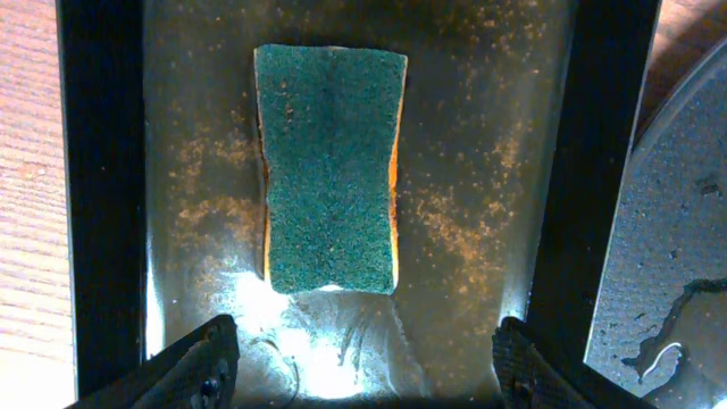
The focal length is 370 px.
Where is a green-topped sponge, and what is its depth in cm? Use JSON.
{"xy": [329, 165], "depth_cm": 13.0}
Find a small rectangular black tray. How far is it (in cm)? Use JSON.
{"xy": [102, 205], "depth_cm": 12.5}
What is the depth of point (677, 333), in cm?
19.5
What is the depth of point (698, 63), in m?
0.16
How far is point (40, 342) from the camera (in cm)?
16.0
